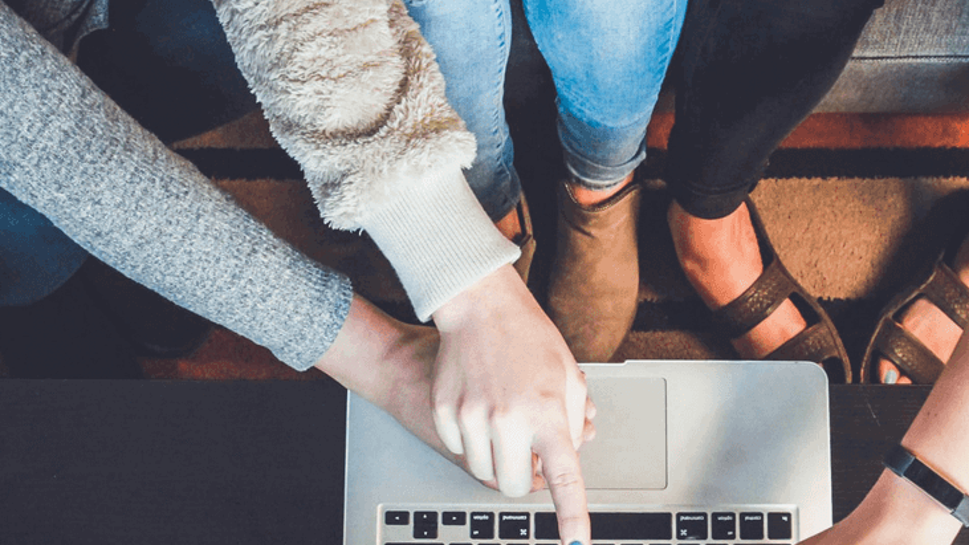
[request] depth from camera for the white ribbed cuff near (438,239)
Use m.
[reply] About 0.588 meters.
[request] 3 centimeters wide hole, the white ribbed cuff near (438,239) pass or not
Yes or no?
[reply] No.
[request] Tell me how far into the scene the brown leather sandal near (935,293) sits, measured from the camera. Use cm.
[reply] I'd say 100.0 centimeters.
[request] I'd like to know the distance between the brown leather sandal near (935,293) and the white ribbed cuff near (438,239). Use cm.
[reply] approx 60.4 centimeters
